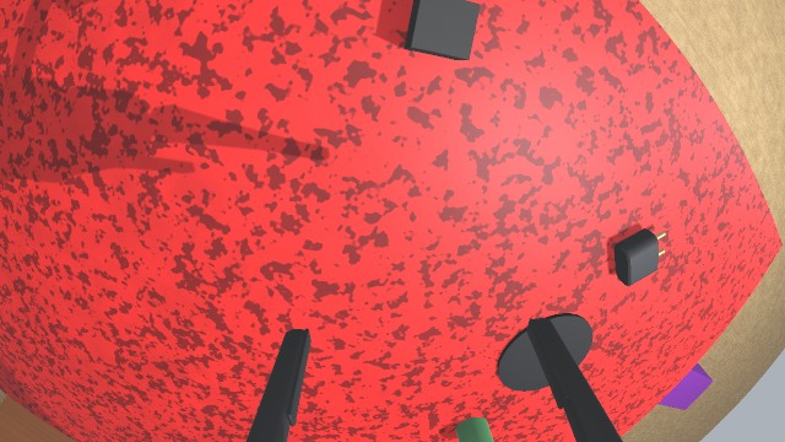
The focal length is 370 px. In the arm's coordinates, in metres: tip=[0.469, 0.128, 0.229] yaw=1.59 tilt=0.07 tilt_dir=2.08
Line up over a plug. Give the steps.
Plug: at (637, 255)
Spot straight below the gripper: (390, 194)
Gap right in the picture ≈ 0.197 m
Gap up in the picture ≈ -0.052 m
Picture right, in the arm's axes = (cos(yaw), sin(yaw)) = (cos(1.59), sin(1.59)) = (-0.019, 1.000)
Picture up, in the arm's axes = (-sin(yaw), cos(yaw)) = (-1.000, -0.019)
Move = gap right · picture right + gap up · picture up = 0.197 · (-0.019, 1.000) + (-0.052) · (-1.000, -0.019) = (0.048, 0.198) m
Target = tip + move = (0.469, 0.128) + (0.048, 0.198) = (0.517, 0.326) m
Distance to move = √(0.048² + 0.198²) = 0.204 m
Lined up before moving (within 0.02 m)? 0.204 ≥ 0.02, so no
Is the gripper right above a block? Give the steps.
Block: at (443, 27)
Spot straight below the gripper: (390, 194)
Gap right in the picture ≈ 0.028 m
Gap up in the picture ≈ 0.102 m
Picture right, in the arm's axes = (cos(yaw), sin(yaw)) = (cos(1.59), sin(1.59)) = (-0.019, 1.000)
Picture up, in the arm's axes = (-sin(yaw), cos(yaw)) = (-1.000, -0.019)
Move = gap right · picture right + gap up · picture up = 0.028 · (-0.019, 1.000) + 0.102 · (-1.000, -0.019) = (-0.103, 0.026) m
Target = tip + move = (0.469, 0.128) + (-0.103, 0.026) = (0.366, 0.154) m
Distance to move = √((-0.103)² + 0.026²) = 0.106 m
Lined up (within 0.02 m)? 0.106 ≥ 0.02, so no
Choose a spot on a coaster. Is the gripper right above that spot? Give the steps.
Coaster: at (524, 361)
Spot straight below the gripper: (390, 194)
Gap right in the picture ≈ 0.122 m
Gap up in the picture ≈ -0.171 m
Picture right, in the arm's axes = (cos(yaw), sin(yaw)) = (cos(1.59), sin(1.59)) = (-0.019, 1.000)
Picture up, in the arm's axes = (-sin(yaw), cos(yaw)) = (-1.000, -0.019)
Move = gap right · picture right + gap up · picture up = 0.122 · (-0.019, 1.000) + (-0.171) · (-1.000, -0.019) = (0.169, 0.125) m
Target = tip + move = (0.469, 0.128) + (0.169, 0.125) = (0.638, 0.253) m
Distance to move = √(0.169² + 0.125²) = 0.210 m
Lined up (within 0.02 m)? 0.210 ≥ 0.02, so no
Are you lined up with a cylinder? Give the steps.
Cylinder: at (474, 430)
Spot straight below the gripper: (390, 194)
Gap right in the picture ≈ 0.080 m
Gap up in the picture ≈ -0.258 m
Picture right, in the arm's axes = (cos(yaw), sin(yaw)) = (cos(1.59), sin(1.59)) = (-0.019, 1.000)
Picture up, in the arm's axes = (-sin(yaw), cos(yaw)) = (-1.000, -0.019)
Move = gap right · picture right + gap up · picture up = 0.080 · (-0.019, 1.000) + (-0.258) · (-1.000, -0.019) = (0.256, 0.085) m
Target = tip + move = (0.469, 0.128) + (0.256, 0.085) = (0.725, 0.213) m
Distance to move = √(0.256² + 0.085²) = 0.270 m
Lined up (within 0.02 m)? 0.270 ≥ 0.02, so no
